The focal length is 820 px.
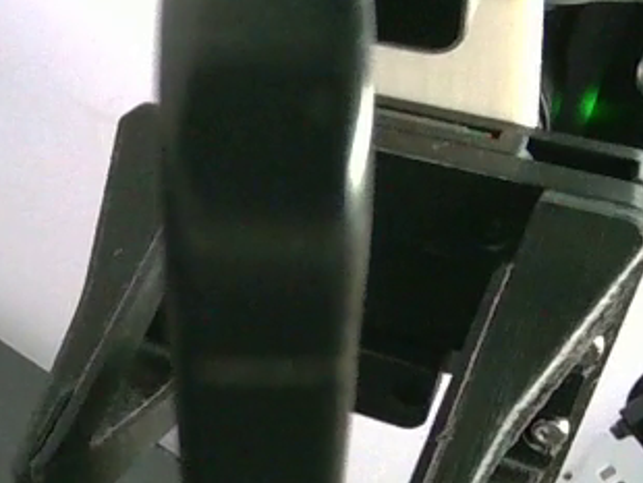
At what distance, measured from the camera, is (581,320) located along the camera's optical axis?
0.435 feet

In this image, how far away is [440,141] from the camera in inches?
6.37

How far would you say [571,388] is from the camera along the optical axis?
16.0 centimetres

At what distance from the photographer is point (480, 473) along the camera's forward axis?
0.12 m

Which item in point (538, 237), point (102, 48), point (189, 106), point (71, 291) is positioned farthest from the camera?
point (71, 291)

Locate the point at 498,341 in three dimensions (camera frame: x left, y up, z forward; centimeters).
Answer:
(-2.8, -1.6, 13.1)

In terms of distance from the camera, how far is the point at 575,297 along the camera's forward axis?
135 mm

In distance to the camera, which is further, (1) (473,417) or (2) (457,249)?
(2) (457,249)

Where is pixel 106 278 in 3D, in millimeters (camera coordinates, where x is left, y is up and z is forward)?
(37, -6, 139)

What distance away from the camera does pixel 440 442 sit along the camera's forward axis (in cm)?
12.1

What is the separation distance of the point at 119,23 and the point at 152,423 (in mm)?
537

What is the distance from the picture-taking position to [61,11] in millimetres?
633

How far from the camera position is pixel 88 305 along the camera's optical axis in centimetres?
13.5

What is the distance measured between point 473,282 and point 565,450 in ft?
0.12

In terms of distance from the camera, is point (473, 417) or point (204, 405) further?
point (473, 417)

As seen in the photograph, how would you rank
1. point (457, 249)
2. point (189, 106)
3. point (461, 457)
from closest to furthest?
1. point (189, 106)
2. point (461, 457)
3. point (457, 249)

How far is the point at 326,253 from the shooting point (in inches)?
1.64

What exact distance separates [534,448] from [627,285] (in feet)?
0.13

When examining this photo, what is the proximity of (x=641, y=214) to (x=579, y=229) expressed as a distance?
1.2cm

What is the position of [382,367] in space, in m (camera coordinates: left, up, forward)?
(-0.014, -0.029, 0.183)

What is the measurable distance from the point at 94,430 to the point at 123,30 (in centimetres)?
55.7

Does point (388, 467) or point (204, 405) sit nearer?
point (204, 405)
